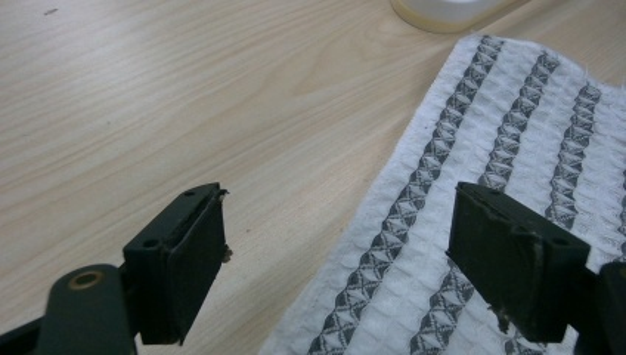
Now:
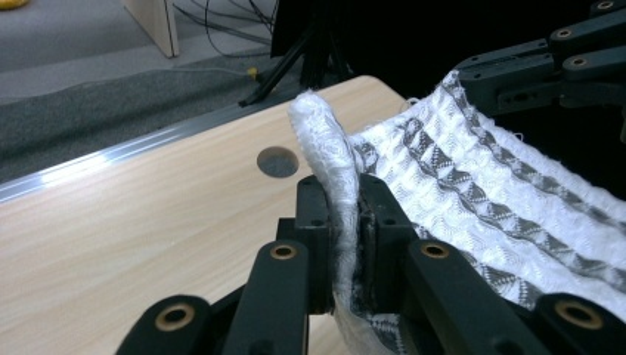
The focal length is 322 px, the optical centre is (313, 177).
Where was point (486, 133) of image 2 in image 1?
moved
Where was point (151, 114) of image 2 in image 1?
out of view
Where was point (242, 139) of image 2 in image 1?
out of view
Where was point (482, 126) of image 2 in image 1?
moved
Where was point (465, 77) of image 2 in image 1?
moved
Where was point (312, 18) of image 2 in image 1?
out of view
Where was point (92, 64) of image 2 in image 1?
out of view
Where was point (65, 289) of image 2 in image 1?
out of view
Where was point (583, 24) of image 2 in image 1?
moved
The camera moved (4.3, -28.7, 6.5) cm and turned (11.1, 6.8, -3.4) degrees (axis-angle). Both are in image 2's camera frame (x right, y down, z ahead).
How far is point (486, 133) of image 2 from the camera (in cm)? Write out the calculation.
In image 1: it moved, so can't triangulate
Depth: about 13.7 cm
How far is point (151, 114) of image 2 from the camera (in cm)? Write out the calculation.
In image 1: out of view, so can't triangulate
Depth: about 127.0 cm
